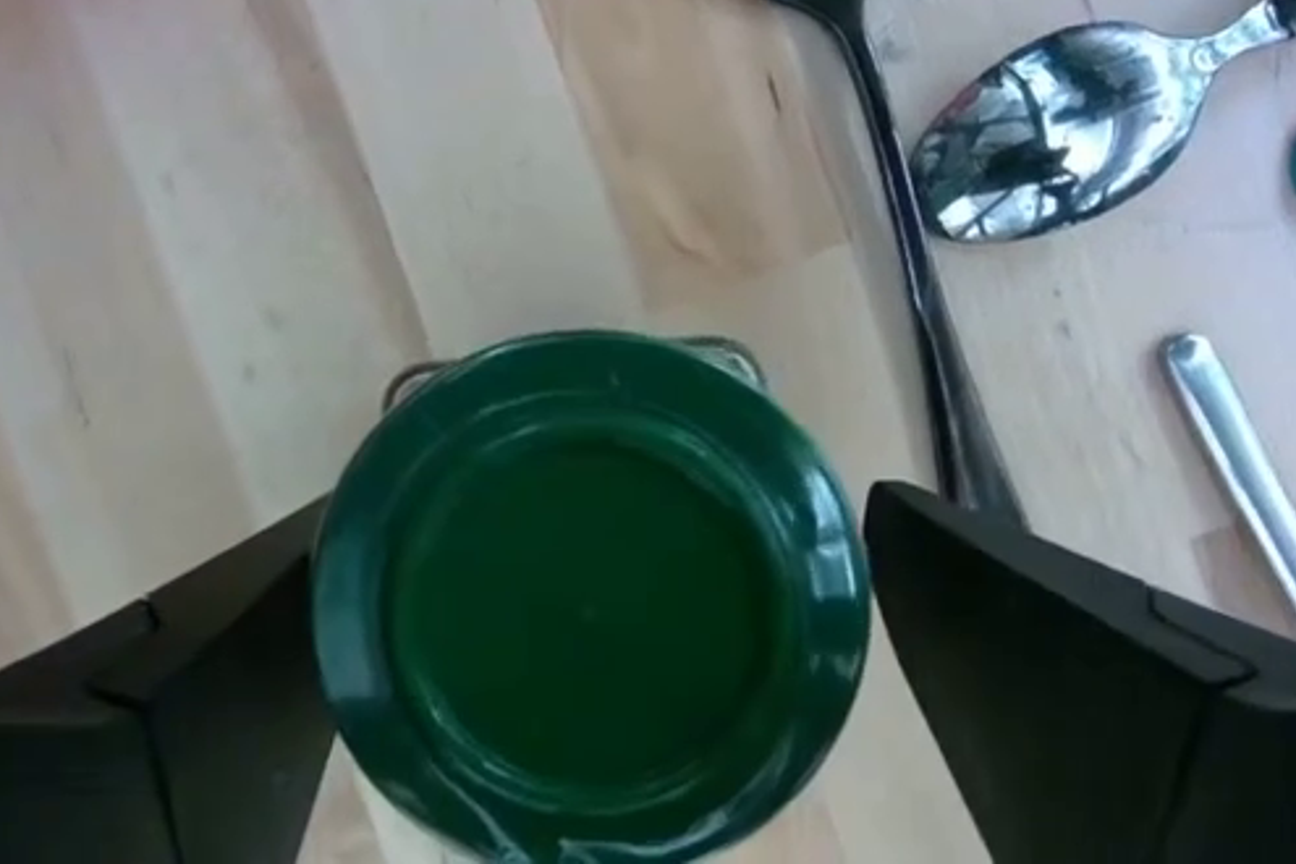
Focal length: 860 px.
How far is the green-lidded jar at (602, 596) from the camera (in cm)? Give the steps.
Real size ≈ 4.7 cm
Edges: (315, 596), (867, 596)
Apparent size = 867 - 315 = 552 px
Depth = focal length * real size / apparent size = 860 * 4.7 / 552 = 7.3 cm
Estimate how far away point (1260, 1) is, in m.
0.156
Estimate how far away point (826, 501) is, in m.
0.073
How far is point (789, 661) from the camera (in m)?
0.072
